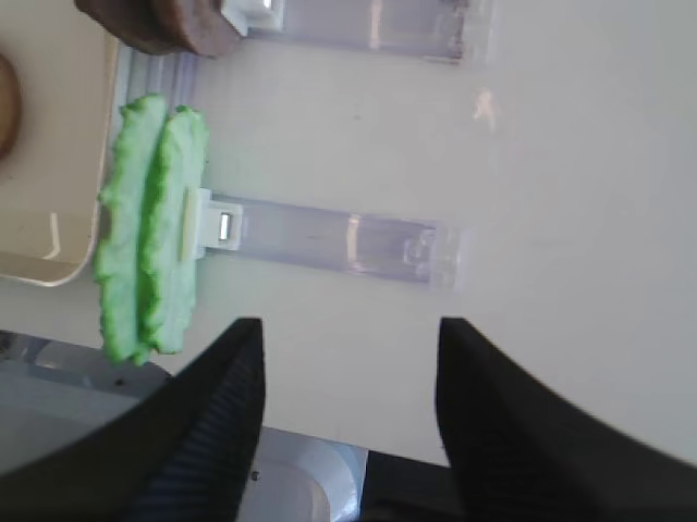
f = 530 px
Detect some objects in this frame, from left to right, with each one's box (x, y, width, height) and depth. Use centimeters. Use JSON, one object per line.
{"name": "brown round object", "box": [0, 54, 22, 106], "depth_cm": 30.9}
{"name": "beige plastic tray", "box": [0, 0, 118, 286], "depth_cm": 32.0}
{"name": "green fuzzy strip", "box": [95, 95, 72, 269], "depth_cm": 19.4}
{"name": "clear plastic container", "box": [114, 46, 352, 243], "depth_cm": 29.7}
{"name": "green fuzzy strip", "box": [139, 107, 69, 246], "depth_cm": 23.4}
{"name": "brown round object", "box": [150, 0, 91, 57], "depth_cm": 24.6}
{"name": "clear plastic container", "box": [249, 0, 244, 63], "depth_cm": 29.2}

